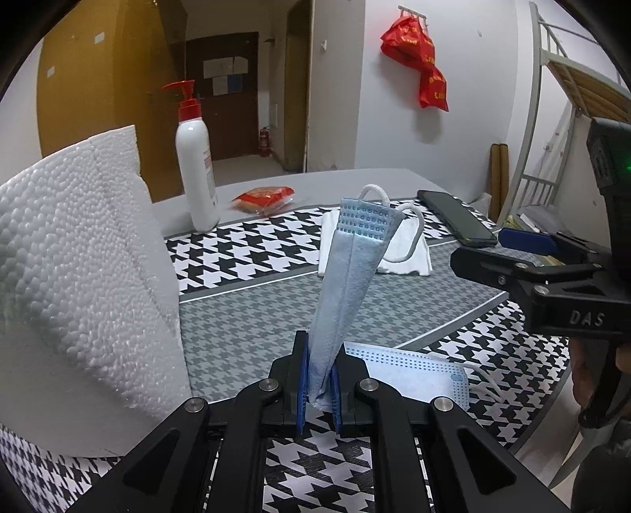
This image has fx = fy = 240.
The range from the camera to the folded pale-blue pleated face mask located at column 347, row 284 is 0.085m.
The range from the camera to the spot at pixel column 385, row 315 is 0.201m.
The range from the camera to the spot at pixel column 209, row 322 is 0.188m.
